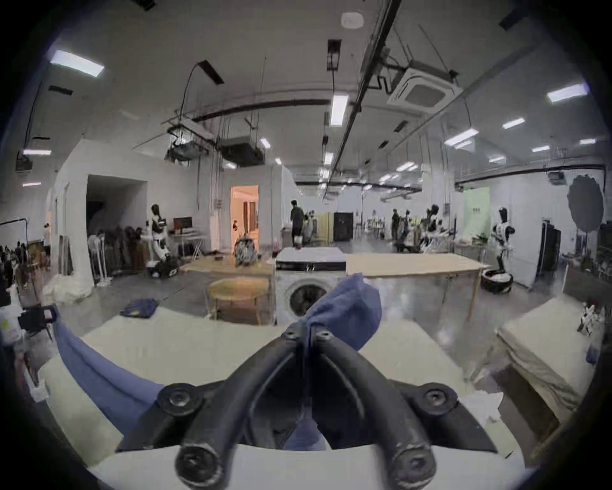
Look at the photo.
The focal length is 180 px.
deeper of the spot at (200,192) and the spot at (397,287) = the spot at (200,192)
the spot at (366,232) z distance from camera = 26 feet
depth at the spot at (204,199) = 18 feet
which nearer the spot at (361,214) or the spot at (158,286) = the spot at (158,286)
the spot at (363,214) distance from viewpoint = 25 feet
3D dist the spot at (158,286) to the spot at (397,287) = 15 feet
